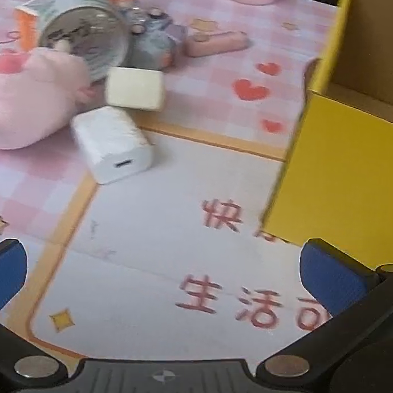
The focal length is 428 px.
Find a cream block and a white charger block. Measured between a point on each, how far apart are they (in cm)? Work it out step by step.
Cream block: pixel (135, 87), depth ≈ 32.3 cm
White charger block: pixel (112, 146), depth ≈ 30.1 cm
Offset across the image ≈ 4.7 cm
Depth offset = 32.3 − 30.1 = 2.2 cm
Total distance = √(offset across the image² + depth offset²) = √(4.7² + 2.2²) = 5.2 cm
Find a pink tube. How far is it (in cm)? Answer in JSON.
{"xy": [217, 43], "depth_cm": 44.0}
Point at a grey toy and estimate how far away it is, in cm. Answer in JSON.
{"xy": [154, 41], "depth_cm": 39.0}
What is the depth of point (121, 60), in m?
0.39
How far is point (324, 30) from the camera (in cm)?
50.6
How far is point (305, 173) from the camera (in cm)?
23.2
